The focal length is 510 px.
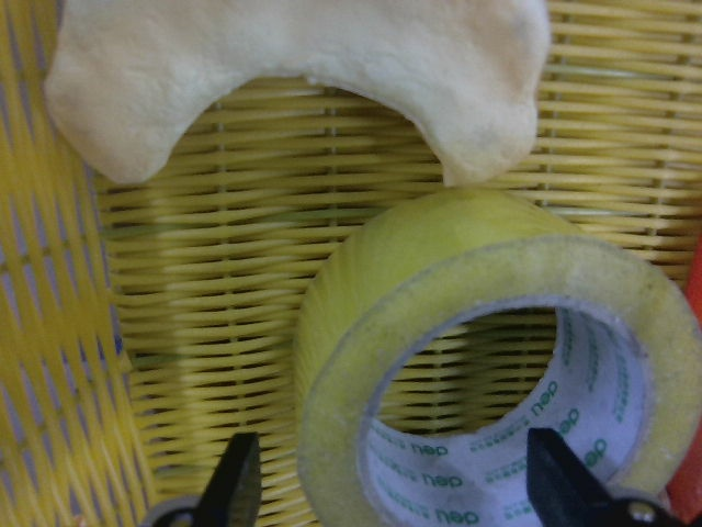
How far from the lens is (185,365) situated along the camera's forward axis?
6.45 inches

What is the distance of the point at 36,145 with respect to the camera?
12.7cm

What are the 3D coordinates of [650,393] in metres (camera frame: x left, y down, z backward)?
(-0.077, 0.035, -0.133)

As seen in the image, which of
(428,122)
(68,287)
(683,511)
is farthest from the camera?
(683,511)

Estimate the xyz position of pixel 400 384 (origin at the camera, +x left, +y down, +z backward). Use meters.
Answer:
(-0.015, 0.043, -0.176)

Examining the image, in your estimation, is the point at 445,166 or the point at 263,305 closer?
the point at 445,166

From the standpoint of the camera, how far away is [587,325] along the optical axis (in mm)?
150

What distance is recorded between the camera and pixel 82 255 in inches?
5.62

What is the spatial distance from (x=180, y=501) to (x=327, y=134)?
0.10m

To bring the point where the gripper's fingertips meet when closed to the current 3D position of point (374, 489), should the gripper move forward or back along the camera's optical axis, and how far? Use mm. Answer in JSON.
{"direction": "back", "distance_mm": 24}

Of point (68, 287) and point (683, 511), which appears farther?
point (683, 511)

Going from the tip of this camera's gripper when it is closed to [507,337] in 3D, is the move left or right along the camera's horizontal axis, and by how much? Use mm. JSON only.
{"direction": "right", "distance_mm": 41}

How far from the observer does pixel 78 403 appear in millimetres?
146

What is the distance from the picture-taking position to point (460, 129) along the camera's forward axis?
0.12m

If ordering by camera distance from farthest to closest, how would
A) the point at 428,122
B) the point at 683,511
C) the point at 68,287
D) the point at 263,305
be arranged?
the point at 683,511
the point at 263,305
the point at 68,287
the point at 428,122

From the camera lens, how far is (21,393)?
129 millimetres

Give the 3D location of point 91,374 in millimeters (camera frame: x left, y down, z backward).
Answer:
(79, 34, -150)

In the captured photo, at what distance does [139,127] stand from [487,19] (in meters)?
0.08

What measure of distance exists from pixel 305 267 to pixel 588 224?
9.3cm

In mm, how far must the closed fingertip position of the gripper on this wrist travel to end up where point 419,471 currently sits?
17

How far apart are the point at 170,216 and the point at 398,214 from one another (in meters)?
0.07

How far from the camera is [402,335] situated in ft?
0.38

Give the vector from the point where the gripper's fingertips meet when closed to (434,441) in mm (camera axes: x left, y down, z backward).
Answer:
(-17, 5, -23)

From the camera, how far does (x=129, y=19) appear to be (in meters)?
0.10

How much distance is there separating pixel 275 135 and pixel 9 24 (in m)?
0.07

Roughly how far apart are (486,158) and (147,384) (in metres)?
0.13
